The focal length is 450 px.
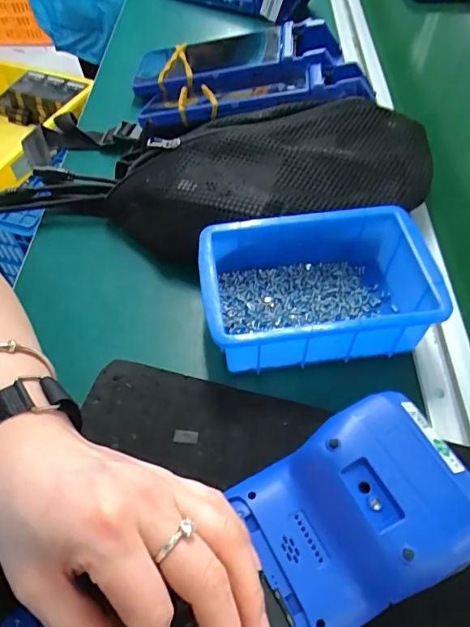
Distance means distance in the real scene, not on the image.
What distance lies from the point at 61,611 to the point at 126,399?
0.12m

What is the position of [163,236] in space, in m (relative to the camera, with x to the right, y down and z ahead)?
(-0.058, -0.062, 0.365)

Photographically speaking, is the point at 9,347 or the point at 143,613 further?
the point at 9,347

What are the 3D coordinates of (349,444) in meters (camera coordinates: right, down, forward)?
(0.055, 0.063, 0.216)

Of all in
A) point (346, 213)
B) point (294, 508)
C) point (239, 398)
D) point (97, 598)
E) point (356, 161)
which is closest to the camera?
point (97, 598)

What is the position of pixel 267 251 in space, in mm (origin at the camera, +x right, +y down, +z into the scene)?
(24, -46, 333)

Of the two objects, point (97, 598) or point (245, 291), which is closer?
point (97, 598)

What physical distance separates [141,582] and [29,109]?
106.4 centimetres

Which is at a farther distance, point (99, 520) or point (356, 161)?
point (356, 161)

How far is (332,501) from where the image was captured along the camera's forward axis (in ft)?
0.70

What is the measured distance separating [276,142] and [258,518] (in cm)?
27.4

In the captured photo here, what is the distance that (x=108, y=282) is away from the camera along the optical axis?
0.36 metres

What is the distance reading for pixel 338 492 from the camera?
0.692ft

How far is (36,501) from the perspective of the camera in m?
0.19

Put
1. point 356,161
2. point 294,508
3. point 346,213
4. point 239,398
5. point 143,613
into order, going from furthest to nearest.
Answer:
point 356,161
point 346,213
point 239,398
point 294,508
point 143,613

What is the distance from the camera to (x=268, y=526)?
0.730 ft

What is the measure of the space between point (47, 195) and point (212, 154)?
150 mm

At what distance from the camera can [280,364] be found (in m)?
0.30

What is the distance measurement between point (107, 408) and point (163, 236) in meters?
0.15

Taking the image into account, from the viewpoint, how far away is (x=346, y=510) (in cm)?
20.8

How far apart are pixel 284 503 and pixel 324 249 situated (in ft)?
0.61

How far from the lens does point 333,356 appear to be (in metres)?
0.30

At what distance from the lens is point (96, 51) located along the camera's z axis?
40.58 inches
